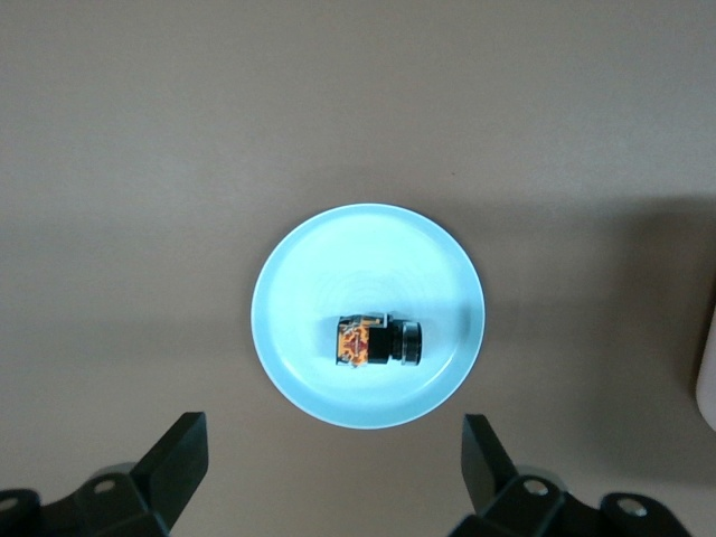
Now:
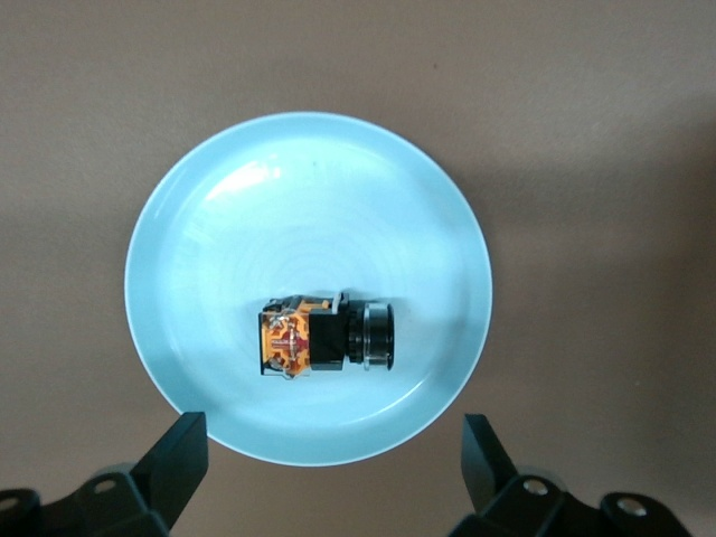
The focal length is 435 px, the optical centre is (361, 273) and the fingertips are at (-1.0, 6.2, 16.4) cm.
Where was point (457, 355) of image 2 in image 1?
[461, 357]
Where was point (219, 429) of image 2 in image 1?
[305, 400]
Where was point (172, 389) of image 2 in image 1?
[275, 373]
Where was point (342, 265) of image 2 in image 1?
[388, 296]
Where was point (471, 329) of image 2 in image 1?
[471, 340]
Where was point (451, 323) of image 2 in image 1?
[458, 336]
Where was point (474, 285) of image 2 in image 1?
[474, 312]
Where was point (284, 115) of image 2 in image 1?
[357, 207]
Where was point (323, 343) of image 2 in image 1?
[376, 346]
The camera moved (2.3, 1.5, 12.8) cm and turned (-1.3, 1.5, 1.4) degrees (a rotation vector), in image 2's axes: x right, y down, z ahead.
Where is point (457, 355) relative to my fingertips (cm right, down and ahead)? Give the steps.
In image 1: (461, 357)
Lens distortion: small
Without the rotation = (461, 357) rotated by (1.3, -1.5, -1.4) degrees = (451, 344)
Shift in y = 344 - 355 = -11 px
Pixels from centre = 344 - 273 = 71 px
Depth = (focal length * move down - pixels from centre * move ahead) / shift = (435 * 1.5 - 71 * 12.8) / (-11) = (652.5 - 908.8) / (-11) = -256.3 / (-11) = 23.3 cm
Right of the camera = (x - centre x) * depth / focal length = (457 - 361) * 23.3 / 435 = 5.1 cm
Down from the camera = (y - centre y) * depth / focal length = (355 - 273) * 23.3 / 435 = 4.4 cm
Offset = (right, down, depth) - fingertips = (5.1, 4.4, 23.3) - (-1.0, 6.2, 16.4) = (6.1, -1.8, 6.9) cm
Is that point where the fingertips would close? no
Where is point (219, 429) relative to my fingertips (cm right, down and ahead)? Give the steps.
In image 1: (305, 400)
Lens distortion: small
Without the rotation = (305, 400) rotated by (1.3, -1.5, -1.4) degrees = (297, 391)
Shift in x = 297 - 219 = 78 px
Pixels from centre = 297 - 361 = -64 px
Depth = (focal length * move right - pixels from centre * move ahead) / shift = (435 * 2.3 - (-64) * 12.8) / 78 = (1000.5 - (-819.2)) / 78 = 1819.7 / 78 = 23.3 cm
Right of the camera = (x - centre x) * depth / focal length = (219 - 361) * 23.3 / 435 = -7.6 cm
Down from the camera = (y - centre y) * depth / focal length = (429 - 273) * 23.3 / 435 = 8.4 cm
Offset = (right, down, depth) - fingertips = (-7.6, 8.4, 23.3) - (-1.0, 6.2, 16.4) = (-6.6, 2.2, 6.9) cm
Is that point where the fingertips would close? no
